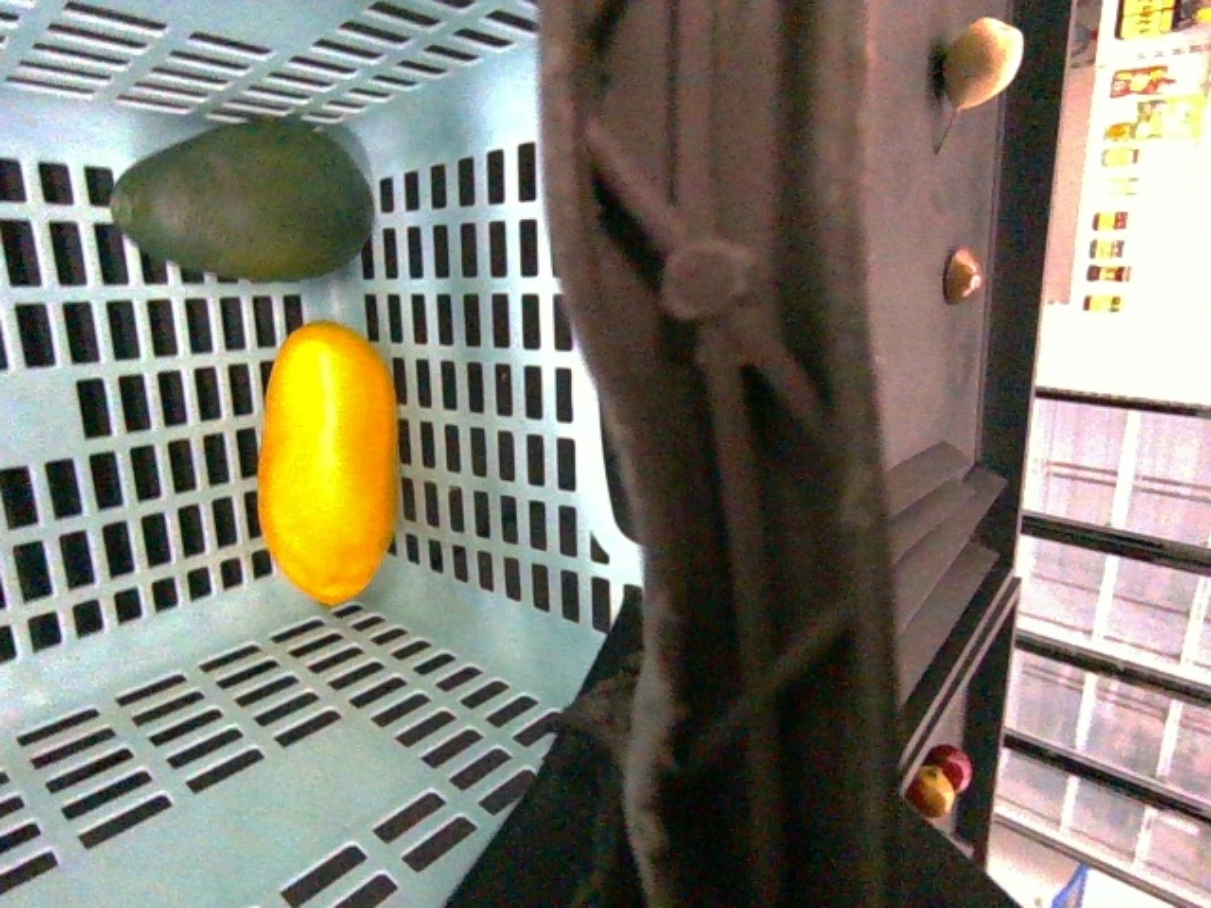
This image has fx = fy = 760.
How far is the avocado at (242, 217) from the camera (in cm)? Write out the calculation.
True span ~ 5.4 cm
Edges: (242, 125), (242, 277)
Span in the image = 277 - 125 = 152 px
Depth = focal length * true span / span in the image = 760 * 5.4 / 152 = 27.0 cm
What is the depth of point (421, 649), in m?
0.331
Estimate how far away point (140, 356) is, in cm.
28.2
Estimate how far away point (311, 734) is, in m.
0.275
